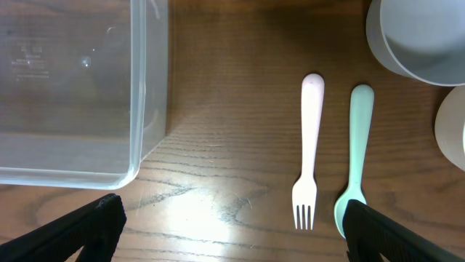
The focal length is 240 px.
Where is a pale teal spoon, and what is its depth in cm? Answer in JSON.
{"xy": [362, 97], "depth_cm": 23.1}
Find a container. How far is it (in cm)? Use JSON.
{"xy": [84, 47], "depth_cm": 24.0}
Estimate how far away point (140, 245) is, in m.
0.273
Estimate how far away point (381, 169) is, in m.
0.247
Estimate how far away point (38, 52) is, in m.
0.243
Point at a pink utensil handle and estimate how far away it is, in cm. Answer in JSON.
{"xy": [314, 82], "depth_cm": 23.1}
